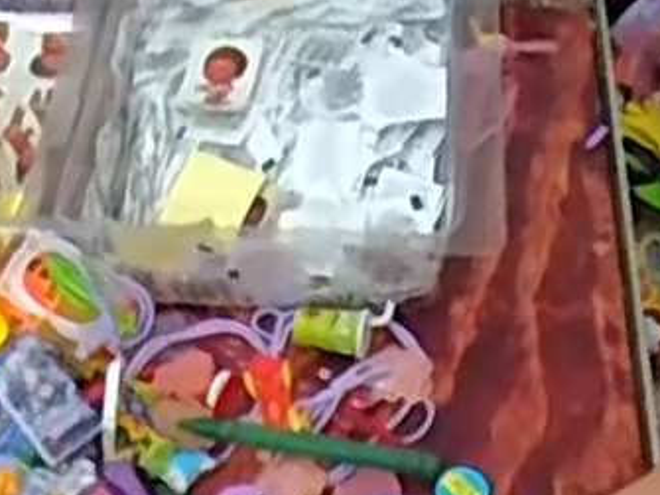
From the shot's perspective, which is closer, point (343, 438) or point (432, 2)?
point (343, 438)

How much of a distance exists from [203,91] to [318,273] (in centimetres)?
9.3

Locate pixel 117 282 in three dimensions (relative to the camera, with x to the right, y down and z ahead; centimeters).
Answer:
(-7.5, 1.3, 44.9)

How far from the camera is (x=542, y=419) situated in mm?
455

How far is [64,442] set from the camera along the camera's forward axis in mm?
421

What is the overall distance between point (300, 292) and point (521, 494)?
10.7 cm

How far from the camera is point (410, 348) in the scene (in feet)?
1.51

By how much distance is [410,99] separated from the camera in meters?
0.48

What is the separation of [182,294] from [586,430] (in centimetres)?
15.4

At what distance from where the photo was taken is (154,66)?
0.52m

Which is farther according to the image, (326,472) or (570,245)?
(570,245)

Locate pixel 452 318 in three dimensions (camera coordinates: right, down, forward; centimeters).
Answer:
(4.6, 2.7, 47.7)

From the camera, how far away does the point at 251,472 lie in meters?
0.43

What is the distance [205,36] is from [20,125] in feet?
0.27

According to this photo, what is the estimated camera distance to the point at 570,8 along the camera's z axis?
584 millimetres

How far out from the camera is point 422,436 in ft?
1.45

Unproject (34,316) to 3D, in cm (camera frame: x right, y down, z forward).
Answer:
(-10.3, 2.4, 44.2)

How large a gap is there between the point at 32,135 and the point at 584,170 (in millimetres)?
225

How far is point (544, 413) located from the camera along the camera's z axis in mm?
456

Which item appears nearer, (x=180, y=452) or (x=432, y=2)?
(x=180, y=452)

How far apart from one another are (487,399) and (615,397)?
0.04m
